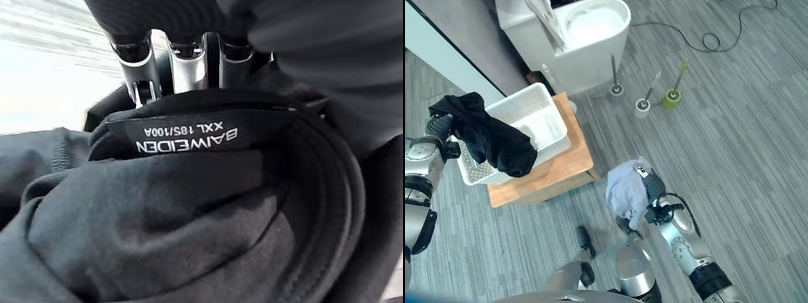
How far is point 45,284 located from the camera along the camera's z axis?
8.4 centimetres

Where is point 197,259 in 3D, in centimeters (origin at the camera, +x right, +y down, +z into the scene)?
(-0.1, 2.9, 7.2)

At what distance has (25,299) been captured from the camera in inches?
3.27

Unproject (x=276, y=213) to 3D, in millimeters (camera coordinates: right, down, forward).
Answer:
(23, 19, 79)

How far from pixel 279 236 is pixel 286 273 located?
0.010 m

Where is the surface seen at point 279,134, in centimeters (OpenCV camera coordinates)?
(2.6, -0.6, 8.6)

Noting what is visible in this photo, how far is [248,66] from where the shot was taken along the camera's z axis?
0.107m

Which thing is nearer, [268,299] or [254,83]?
[268,299]

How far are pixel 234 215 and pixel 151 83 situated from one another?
7.6 centimetres

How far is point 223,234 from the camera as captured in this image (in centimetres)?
7.2

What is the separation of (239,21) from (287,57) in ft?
0.052

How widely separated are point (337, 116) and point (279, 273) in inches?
1.96

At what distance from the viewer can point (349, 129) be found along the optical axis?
77 mm

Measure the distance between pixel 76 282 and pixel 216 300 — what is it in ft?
0.140

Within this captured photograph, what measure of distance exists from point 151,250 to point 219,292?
2.2 cm

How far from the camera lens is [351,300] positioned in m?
0.074

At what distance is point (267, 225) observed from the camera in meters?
0.077

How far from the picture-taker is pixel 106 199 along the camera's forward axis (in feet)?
0.276

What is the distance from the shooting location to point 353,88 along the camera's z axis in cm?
6.5

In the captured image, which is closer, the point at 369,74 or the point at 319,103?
the point at 369,74
